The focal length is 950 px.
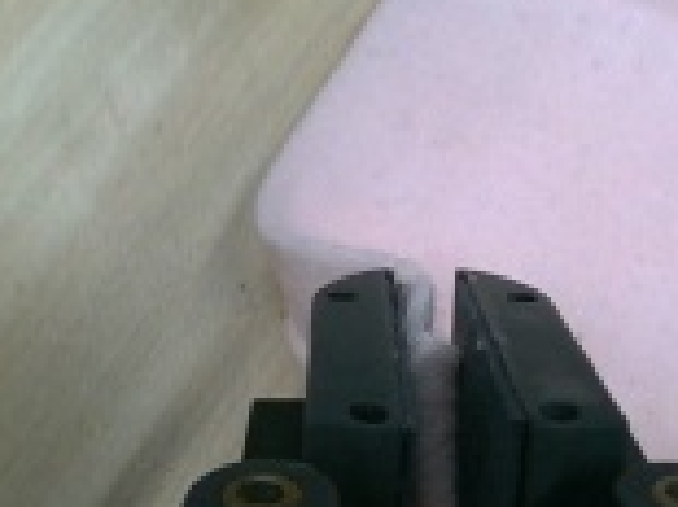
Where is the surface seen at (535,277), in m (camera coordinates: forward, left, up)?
(0.121, -0.025, -0.003)

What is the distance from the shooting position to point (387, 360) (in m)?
0.086

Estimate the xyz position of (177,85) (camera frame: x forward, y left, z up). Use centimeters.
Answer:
(13.8, 2.3, 2.4)

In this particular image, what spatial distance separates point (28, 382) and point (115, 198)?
0.090 feet

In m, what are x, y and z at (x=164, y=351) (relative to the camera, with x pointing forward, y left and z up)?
(0.125, 0.023, -0.013)

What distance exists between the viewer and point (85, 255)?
12.9 cm

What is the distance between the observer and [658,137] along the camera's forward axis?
0.131m

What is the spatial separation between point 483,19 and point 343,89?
0.075 ft

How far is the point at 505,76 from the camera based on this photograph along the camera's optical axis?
0.438 feet

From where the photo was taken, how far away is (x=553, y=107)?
13.2cm

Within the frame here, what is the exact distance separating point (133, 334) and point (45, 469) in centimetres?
2.1

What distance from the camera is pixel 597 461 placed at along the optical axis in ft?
0.247

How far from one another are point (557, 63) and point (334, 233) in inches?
1.65

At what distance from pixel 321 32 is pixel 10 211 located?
0.167 ft

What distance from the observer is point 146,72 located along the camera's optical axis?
5.46 inches

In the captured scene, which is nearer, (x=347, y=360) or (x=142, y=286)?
(x=347, y=360)

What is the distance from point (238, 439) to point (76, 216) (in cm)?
3.8

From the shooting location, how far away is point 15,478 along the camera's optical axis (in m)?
0.118

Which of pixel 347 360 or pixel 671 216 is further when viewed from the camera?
pixel 671 216

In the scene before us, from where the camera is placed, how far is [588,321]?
11.9 centimetres
